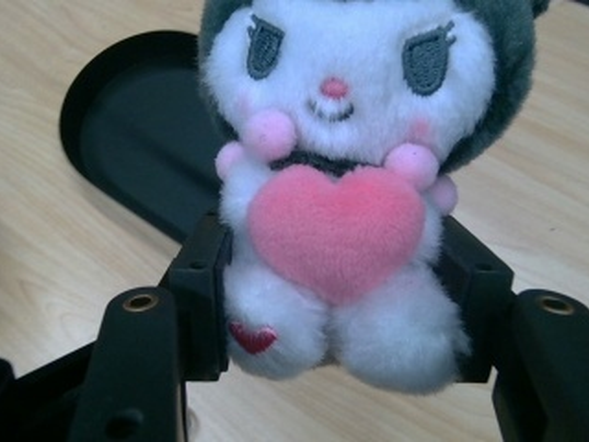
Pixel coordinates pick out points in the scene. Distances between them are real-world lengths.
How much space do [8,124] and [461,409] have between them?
0.433 metres

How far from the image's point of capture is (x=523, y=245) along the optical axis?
0.959ft

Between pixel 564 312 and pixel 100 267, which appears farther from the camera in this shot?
pixel 100 267

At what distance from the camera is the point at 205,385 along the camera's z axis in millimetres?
274

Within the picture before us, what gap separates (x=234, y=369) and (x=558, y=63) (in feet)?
1.192

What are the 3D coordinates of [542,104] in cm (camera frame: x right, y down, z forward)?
(20.4, -9.7, 33.0)

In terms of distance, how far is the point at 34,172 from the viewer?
33.7 cm

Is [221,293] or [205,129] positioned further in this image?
[205,129]

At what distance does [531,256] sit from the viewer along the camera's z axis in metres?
0.289

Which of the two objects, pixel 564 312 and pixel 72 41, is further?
pixel 72 41

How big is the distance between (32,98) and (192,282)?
385 mm

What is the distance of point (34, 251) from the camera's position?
314mm

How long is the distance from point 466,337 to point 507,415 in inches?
0.55

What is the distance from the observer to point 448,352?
7.5 centimetres

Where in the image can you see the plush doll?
(339, 212)

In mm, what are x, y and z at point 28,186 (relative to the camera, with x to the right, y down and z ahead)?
(-225, -29, 333)

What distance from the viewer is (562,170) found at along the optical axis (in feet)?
1.018

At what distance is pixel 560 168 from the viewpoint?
12.23 inches
